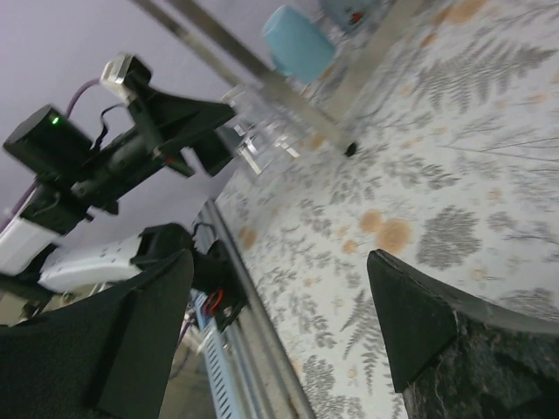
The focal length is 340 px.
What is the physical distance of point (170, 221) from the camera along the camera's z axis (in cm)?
84.2

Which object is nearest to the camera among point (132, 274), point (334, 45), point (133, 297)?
point (133, 297)

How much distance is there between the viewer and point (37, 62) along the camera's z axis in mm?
633

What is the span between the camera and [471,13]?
41.7cm

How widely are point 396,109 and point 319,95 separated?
227 millimetres

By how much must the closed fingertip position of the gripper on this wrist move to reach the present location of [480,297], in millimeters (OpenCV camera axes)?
(154, 46, 112)

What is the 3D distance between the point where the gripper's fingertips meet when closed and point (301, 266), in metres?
0.304

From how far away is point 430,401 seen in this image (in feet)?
0.286

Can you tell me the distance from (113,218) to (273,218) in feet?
1.460

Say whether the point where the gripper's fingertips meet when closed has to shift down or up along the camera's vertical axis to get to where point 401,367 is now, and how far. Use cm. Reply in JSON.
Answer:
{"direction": "down", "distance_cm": 3.1}

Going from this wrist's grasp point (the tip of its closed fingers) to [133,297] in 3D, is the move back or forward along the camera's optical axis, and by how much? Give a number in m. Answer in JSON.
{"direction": "back", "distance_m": 0.058}

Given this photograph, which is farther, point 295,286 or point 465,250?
point 295,286

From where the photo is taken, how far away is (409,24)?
51.3 cm

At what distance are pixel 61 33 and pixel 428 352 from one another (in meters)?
0.792

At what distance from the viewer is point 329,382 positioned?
33.2cm

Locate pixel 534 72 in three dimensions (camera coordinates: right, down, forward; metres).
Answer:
(0.233, -0.131, 0.314)

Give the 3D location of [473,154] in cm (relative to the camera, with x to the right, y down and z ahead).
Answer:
(18.3, -5.6, 32.4)

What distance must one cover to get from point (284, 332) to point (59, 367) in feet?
1.238

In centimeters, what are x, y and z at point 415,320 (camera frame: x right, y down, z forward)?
(3.8, 3.1, 9.7)

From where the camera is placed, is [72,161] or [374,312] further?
[72,161]

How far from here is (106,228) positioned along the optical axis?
2.604 ft

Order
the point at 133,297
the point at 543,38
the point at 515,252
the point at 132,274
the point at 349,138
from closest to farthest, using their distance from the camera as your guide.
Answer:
the point at 133,297 → the point at 515,252 → the point at 543,38 → the point at 349,138 → the point at 132,274

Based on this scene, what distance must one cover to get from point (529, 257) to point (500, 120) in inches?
5.60

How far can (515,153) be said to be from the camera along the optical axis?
0.292 meters

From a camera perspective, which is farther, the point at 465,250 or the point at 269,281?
the point at 269,281

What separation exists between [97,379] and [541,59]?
41.1 centimetres

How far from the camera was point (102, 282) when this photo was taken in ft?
1.829
